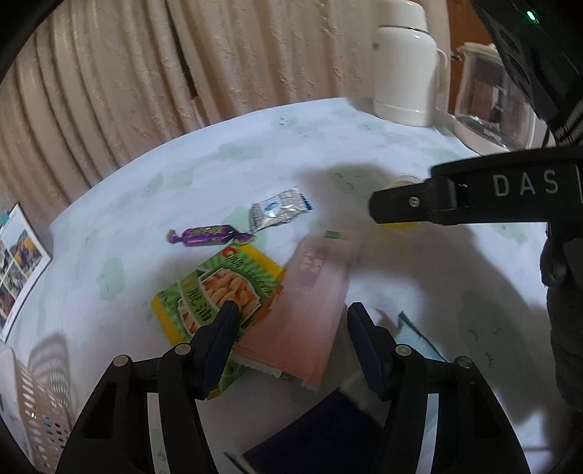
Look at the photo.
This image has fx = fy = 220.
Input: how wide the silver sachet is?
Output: 2.5 cm
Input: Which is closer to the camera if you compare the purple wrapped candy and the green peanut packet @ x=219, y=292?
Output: the green peanut packet
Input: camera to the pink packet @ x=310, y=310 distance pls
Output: 11.3 cm
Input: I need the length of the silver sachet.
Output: 5.3 cm
